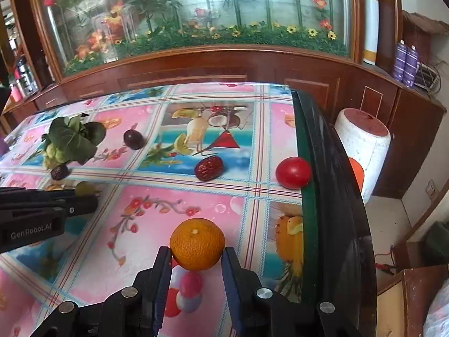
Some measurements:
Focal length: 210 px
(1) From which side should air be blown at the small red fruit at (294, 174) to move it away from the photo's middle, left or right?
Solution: left
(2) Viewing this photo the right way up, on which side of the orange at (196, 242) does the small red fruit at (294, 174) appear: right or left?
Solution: right
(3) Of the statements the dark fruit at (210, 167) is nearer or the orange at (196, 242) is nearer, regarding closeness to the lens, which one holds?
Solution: the orange is nearer
